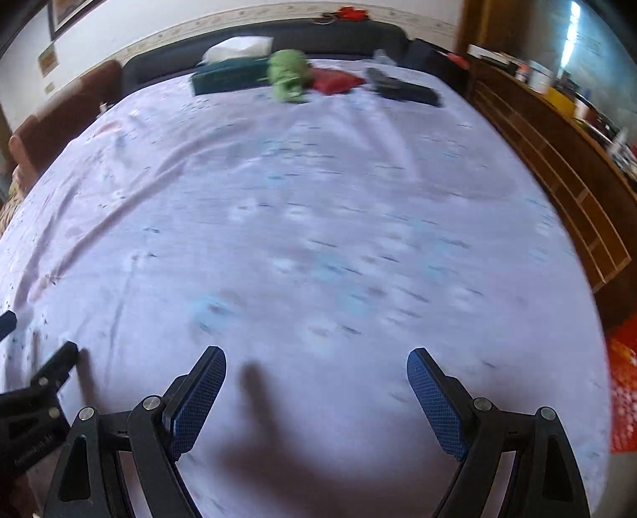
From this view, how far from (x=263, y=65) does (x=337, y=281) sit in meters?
0.442

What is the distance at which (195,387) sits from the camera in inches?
3.04

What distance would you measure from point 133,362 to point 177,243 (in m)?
0.107

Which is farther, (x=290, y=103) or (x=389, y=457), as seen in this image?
(x=290, y=103)

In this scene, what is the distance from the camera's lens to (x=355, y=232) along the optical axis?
0.205 m

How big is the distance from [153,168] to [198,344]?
0.260 m

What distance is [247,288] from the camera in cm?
17.5

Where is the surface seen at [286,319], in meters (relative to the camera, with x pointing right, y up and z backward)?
(-0.021, -0.039, -0.162)

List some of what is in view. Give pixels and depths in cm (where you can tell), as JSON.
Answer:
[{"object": "wooden brick-pattern counter", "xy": [573, 169]}, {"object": "red trash basket", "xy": [633, 375]}, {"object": "dark green tissue box", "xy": [229, 75], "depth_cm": 38.6}]

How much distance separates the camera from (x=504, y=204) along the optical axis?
0.767ft

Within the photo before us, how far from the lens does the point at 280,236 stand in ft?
0.665

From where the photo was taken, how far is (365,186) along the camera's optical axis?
0.240m

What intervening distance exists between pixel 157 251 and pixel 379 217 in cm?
19.7

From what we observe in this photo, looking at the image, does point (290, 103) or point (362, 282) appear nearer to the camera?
point (362, 282)

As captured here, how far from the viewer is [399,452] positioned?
11.1cm

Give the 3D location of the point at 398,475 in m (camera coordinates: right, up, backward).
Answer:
(0.047, -0.121, -0.102)

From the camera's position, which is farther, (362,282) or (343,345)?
(362,282)

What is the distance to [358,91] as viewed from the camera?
0.405 meters
